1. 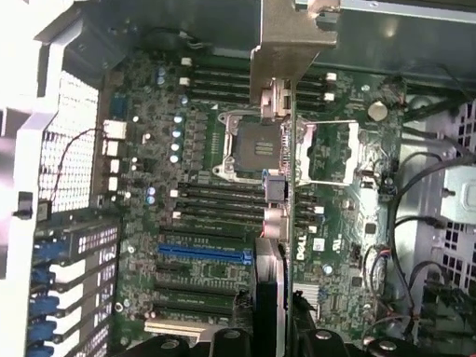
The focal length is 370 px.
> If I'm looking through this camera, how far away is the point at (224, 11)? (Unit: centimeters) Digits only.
27.2
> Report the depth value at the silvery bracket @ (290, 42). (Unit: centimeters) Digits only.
11.5
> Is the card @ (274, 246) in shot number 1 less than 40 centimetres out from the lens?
Yes.
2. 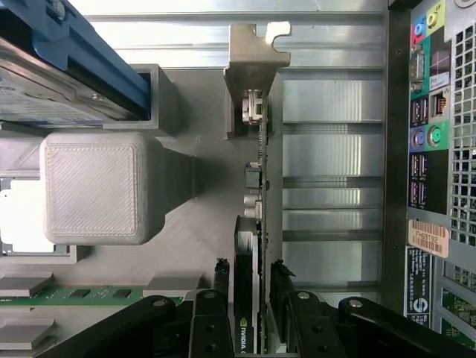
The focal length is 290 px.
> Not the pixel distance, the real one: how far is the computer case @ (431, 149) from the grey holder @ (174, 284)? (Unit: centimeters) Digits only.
18.6
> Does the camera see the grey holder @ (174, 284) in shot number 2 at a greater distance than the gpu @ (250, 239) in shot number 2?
Yes.
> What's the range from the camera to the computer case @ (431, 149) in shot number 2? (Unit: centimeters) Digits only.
17.5
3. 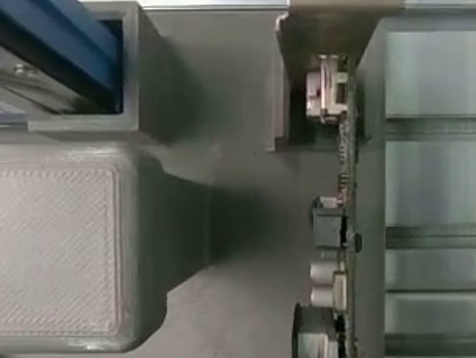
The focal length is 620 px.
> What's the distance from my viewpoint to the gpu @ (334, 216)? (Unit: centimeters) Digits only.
15.1
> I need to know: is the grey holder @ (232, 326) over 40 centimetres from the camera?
No.
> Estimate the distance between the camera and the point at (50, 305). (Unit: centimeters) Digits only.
8.2
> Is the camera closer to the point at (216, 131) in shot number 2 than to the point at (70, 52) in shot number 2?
No.
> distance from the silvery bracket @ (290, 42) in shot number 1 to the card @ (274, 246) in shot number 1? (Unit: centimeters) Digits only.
7.7
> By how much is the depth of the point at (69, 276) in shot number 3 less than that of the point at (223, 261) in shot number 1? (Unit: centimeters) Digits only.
30.5
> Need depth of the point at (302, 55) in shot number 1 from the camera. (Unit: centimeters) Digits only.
12.2
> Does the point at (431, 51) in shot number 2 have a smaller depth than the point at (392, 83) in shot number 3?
Yes.
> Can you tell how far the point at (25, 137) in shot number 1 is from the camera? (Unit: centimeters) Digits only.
24.4
